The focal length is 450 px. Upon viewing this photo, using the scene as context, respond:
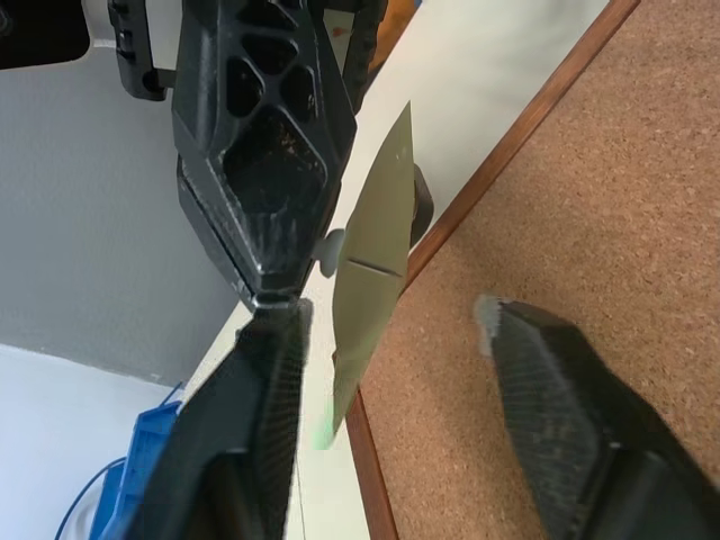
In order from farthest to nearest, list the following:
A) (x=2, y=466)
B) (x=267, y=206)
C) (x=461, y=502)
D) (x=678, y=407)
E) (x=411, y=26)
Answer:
1. (x=2, y=466)
2. (x=411, y=26)
3. (x=461, y=502)
4. (x=678, y=407)
5. (x=267, y=206)

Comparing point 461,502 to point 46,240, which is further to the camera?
point 46,240

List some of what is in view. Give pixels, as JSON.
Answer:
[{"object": "white pushpin", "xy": [327, 251]}]

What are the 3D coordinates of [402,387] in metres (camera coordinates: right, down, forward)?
(0.023, 0.064, 0.246)

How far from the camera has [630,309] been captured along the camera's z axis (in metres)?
0.155

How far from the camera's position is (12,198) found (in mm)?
649

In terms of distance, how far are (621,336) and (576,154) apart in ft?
0.304

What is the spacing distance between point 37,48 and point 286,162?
81mm

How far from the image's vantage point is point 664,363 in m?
0.139

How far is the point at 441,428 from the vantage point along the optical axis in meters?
0.209

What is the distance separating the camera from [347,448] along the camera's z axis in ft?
0.978

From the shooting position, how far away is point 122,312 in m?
0.810

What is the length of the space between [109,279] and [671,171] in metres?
0.822

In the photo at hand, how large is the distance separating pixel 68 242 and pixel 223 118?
779 mm

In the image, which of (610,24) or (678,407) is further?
(610,24)

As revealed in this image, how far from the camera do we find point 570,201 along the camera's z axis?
196 millimetres

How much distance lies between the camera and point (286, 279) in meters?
0.077

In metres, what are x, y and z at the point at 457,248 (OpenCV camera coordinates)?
(0.055, -0.014, 0.254)
